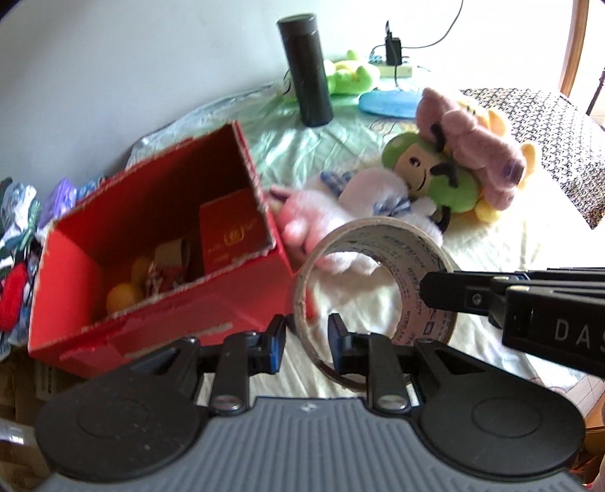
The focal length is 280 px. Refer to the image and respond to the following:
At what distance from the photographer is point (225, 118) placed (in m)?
0.541

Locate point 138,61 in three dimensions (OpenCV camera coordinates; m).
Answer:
(-0.402, -0.441, 0.445)

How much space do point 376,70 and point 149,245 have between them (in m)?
0.501

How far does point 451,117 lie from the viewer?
0.239 m

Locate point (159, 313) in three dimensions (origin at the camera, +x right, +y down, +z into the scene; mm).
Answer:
(-112, 45, 183)

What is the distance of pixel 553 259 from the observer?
0.884 ft

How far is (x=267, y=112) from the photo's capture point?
20.50 inches

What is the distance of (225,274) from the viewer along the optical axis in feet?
0.581

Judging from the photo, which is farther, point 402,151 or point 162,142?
point 162,142

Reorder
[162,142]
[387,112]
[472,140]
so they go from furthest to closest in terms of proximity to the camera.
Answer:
[162,142]
[387,112]
[472,140]

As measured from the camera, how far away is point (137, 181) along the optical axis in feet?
0.930

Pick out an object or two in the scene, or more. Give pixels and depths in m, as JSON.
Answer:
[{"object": "open red cardboard box", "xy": [159, 193], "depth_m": 0.310}, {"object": "black flask", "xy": [304, 68], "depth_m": 0.377}, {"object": "red packet", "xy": [231, 231], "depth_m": 0.304}]

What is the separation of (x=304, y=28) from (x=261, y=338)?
1.373ft

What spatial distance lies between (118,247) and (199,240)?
13.4 centimetres

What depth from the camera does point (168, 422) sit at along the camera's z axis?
0.048 meters

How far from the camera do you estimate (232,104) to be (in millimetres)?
567

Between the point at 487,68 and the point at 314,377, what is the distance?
41.43 inches

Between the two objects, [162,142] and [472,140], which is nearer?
[472,140]
